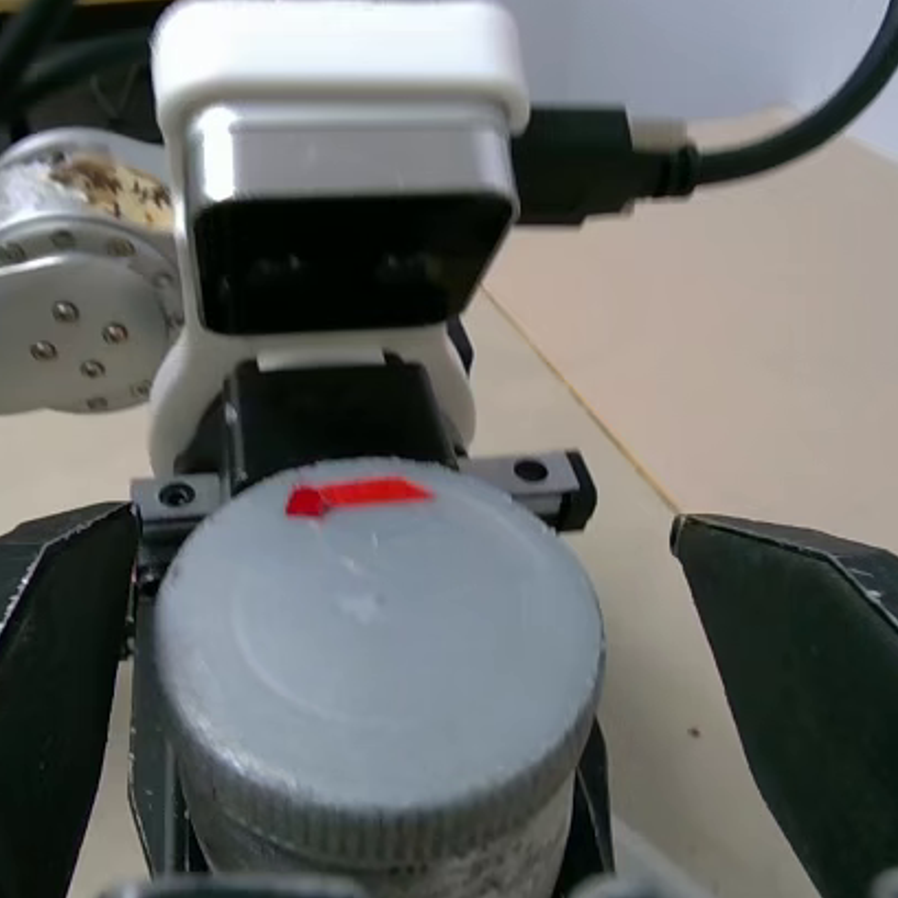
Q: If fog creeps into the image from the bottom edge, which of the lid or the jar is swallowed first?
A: the jar
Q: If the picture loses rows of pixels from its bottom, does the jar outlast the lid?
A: no
